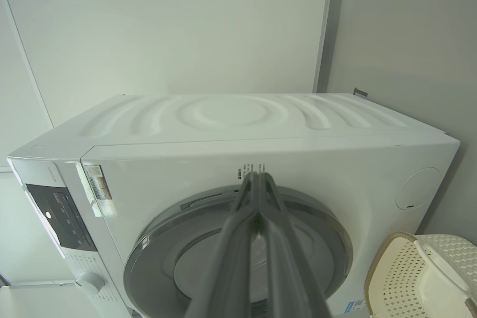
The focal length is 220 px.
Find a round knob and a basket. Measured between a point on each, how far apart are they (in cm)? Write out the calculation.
Round knob: pixel (90, 283), depth ≈ 38.8 cm
Basket: pixel (422, 286), depth ≈ 47.8 cm
Offset in the image plane ≈ 69.1 cm
Depth offset = 47.8 − 38.8 = 9.0 cm
Distance = √(offset in the image plane² + depth offset²) = √(69.1² + 9.0²) = 69.7 cm
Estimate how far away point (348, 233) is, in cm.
43.2
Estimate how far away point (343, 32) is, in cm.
84.3
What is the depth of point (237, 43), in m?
0.78
